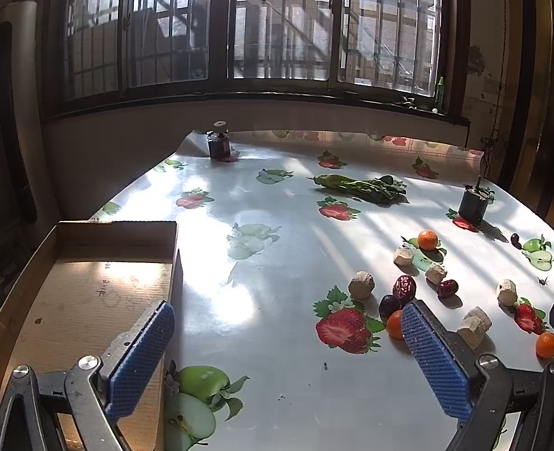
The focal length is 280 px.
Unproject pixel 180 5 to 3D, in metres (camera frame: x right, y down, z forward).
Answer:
(-0.561, -1.231, 1.153)

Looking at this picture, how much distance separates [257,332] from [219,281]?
3.48 inches

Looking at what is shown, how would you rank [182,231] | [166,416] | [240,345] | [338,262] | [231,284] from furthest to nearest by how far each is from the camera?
1. [182,231]
2. [338,262]
3. [231,284]
4. [240,345]
5. [166,416]

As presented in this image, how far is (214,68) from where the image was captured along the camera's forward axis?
4.405 feet

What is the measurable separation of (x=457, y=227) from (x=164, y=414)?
52.8 cm

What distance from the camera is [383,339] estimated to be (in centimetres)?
25.5

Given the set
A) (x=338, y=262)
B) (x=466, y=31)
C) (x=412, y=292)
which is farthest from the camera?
(x=466, y=31)

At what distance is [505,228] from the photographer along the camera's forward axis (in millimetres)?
440

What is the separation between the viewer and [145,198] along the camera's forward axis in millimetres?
510

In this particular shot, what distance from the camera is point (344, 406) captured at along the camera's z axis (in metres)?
0.20

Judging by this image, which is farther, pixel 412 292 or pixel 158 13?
pixel 158 13

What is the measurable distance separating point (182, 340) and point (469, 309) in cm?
33.3

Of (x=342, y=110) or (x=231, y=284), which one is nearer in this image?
(x=231, y=284)

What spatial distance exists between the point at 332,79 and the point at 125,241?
131.8cm

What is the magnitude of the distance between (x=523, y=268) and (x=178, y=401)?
52.4cm

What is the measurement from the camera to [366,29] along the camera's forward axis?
44.90 inches

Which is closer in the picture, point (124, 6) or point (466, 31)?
point (466, 31)

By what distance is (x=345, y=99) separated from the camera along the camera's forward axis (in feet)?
4.06

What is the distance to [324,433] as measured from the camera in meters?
0.17

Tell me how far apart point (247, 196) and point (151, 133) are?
3.879ft

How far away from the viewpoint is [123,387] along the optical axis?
2.62 inches

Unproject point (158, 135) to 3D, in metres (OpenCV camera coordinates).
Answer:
(-0.663, -0.496, 1.404)

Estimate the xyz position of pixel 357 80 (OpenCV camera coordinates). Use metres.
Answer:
(0.418, -0.762, 1.297)
